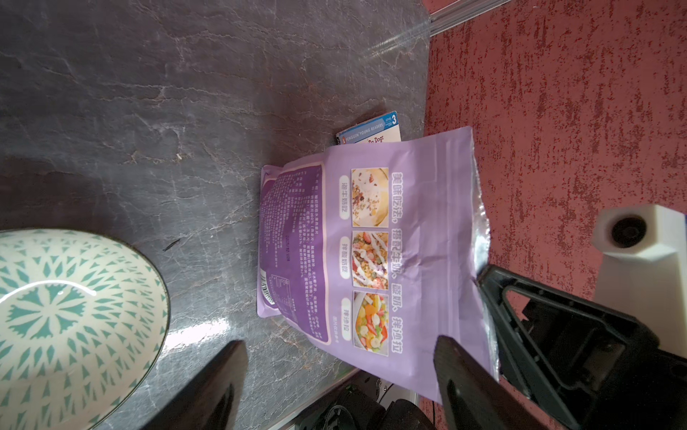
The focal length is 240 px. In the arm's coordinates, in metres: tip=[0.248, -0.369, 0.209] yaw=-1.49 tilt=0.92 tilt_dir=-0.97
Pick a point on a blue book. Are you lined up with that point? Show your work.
Blue book: at (371, 130)
Where the gripper would land, going straight down: (181, 263)
Gap right in the image ~ 0.279 m
Gap up in the image ~ 0.162 m
Image right, in the arm's axes = (cos(yaw), sin(yaw)) = (cos(-1.49), sin(-1.49)) = (0.081, -0.997)
Image up, in the arm's axes = (-sin(yaw), cos(yaw)) = (0.997, 0.081)
Move = gap right * image right + gap up * image up = 0.279 * (0.081, -0.997) + 0.162 * (0.997, 0.081) = (0.184, -0.265) m
New position = tip + move = (0.248, -0.369) + (0.184, -0.265) = (0.432, -0.634) m
Length of the move = sqrt(0.184**2 + (-0.265)**2) = 0.323 m
Lined up (within 0.02 m)? 0.323 >= 0.02, so no
